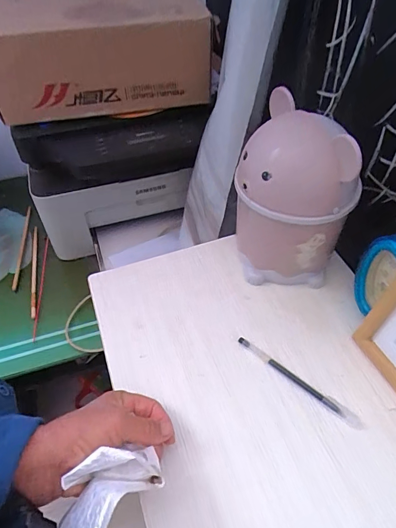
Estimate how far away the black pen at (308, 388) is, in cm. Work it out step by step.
Edge pixels: (241, 337), (363, 427)
Physical size parallel to the image plane: about 16.0 cm
Size in the image = sqrt((363 - 241)^2 + (427 - 337)^2) = 152 px
Focal length: about 380 px
Distance = focal length * physical size / size in the image = 380 * 16.0 / 152 = 40.0 cm
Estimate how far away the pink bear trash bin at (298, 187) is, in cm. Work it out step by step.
Edge pixels: (324, 116), (251, 284)
Physical size parallel to the image plane: about 22.1 cm
Size in the image = sqrt((324 - 251)^2 + (284 - 116)^2) = 183 px
Distance = focal length * physical size / size in the image = 380 * 22.1 / 183 = 45.9 cm
